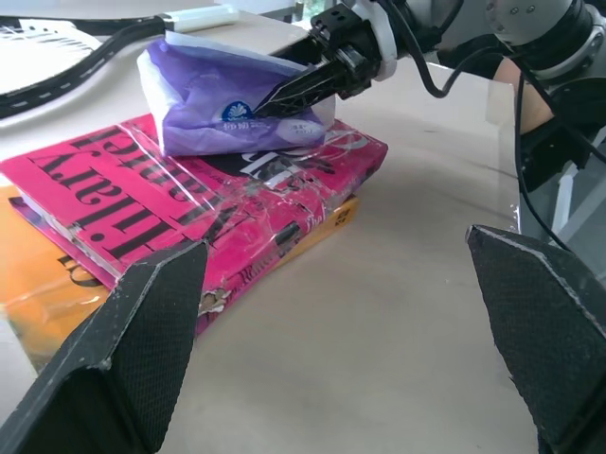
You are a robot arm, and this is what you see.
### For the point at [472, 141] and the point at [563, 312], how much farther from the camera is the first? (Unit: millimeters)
382 mm

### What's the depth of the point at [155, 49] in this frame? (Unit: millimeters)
227 mm

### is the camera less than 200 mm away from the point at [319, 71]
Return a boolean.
false

